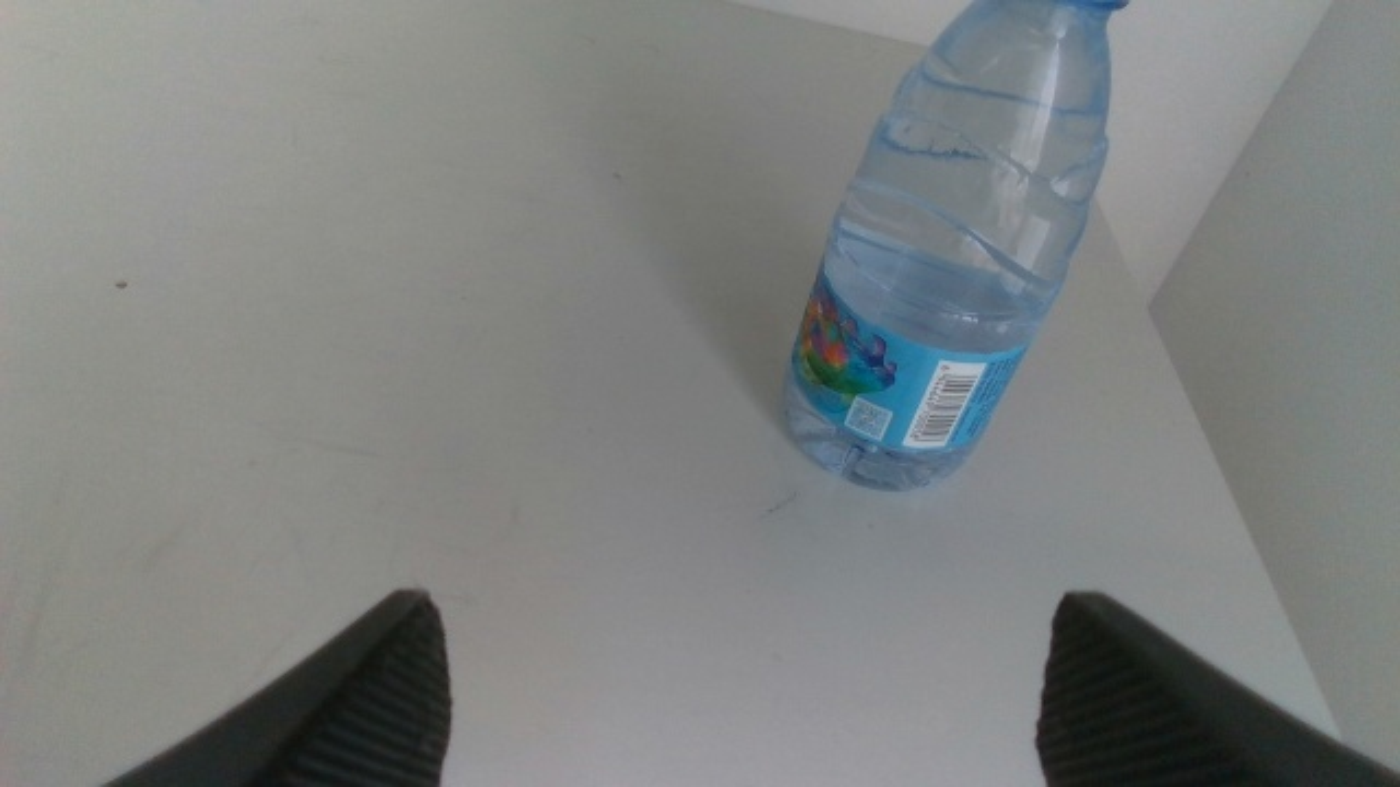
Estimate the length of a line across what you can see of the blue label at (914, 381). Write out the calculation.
Actual span ≈ 5.9 cm
Edge pixels: (799, 338), (992, 410)
Apparent span = √((992 − 799)² + (410 − 338)²) = 206 px
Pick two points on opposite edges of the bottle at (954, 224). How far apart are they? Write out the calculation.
Actual span ≈ 6.2 cm
Edge pixels: (854, 179), (1065, 275)
Apparent span = √((1065 − 854)² + (275 − 179)²) = 232 px
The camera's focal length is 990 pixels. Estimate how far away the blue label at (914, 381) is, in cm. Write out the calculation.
Depth = focal length × actual span ÷ apparent span = 990 × 5.9 ÷ 206 = 28.4 cm
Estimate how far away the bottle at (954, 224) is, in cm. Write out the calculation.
Depth = focal length × actual span ÷ apparent span = 990 × 6.2 ÷ 232 = 26.5 cm
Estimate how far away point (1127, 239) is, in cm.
66.4
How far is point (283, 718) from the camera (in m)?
0.085
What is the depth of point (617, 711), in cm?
23.6
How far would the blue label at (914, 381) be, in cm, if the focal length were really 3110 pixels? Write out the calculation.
Depth = focal length × actual span ÷ apparent span = 3110 × 5.9 ÷ 206 = 89.1 cm
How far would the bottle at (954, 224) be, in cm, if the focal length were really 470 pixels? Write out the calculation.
Depth = focal length × actual span ÷ apparent span = 470 × 6.2 ÷ 232 = 12.6 cm
